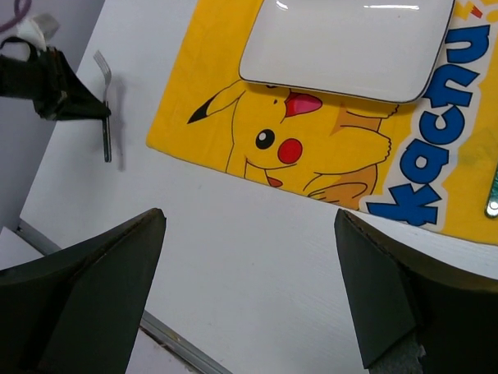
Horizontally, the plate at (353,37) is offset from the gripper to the right.
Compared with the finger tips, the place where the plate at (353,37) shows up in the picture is higher.
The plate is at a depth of 40 centimetres.
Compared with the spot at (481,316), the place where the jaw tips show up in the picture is higher.
